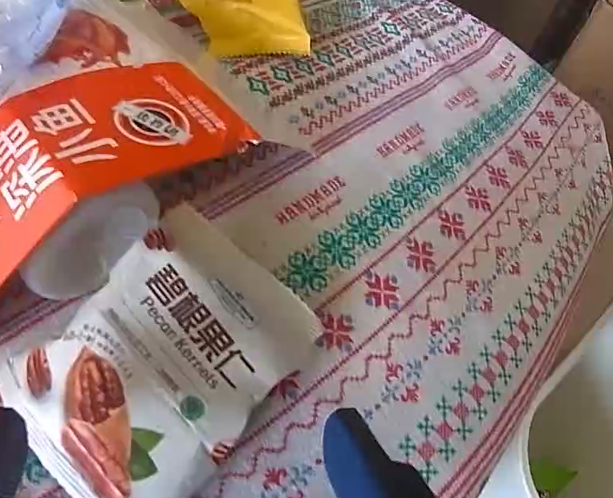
The surface at (325, 246) and the surface at (563, 253): which one is nearer to the camera?
(a) the surface at (325, 246)
(b) the surface at (563, 253)
Answer: (a) the surface at (325, 246)
The surface at (91, 368) and the surface at (529, 376): which one is nearer to the camera?
(a) the surface at (91, 368)
(b) the surface at (529, 376)
Answer: (a) the surface at (91, 368)
The surface at (541, 9) and the surface at (126, 423): which one is nearer to the camera?
(a) the surface at (541, 9)
(b) the surface at (126, 423)
Answer: (b) the surface at (126, 423)
What is the depth value of the surface at (168, 366)?
(a) 8 centimeters
(b) 13 centimeters
(c) 3 centimeters
(d) 5 centimeters
Answer: (b) 13 centimeters
